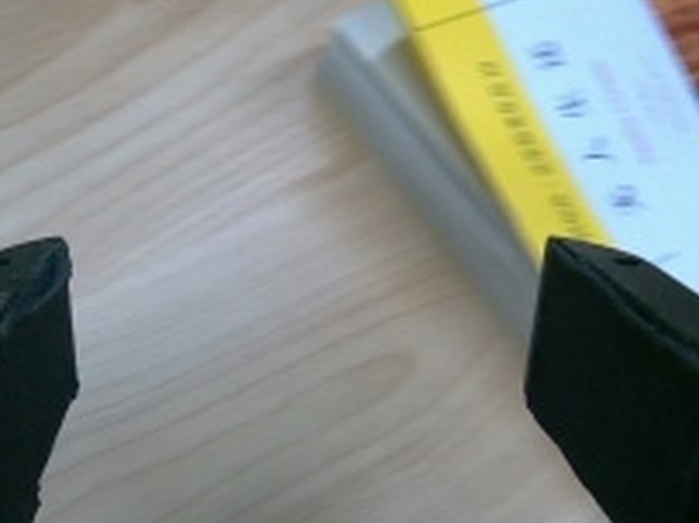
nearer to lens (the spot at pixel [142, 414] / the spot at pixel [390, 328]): spot at pixel [142, 414]
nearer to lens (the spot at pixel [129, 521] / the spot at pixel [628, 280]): spot at pixel [628, 280]
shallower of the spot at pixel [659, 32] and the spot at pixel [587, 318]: spot at pixel [587, 318]
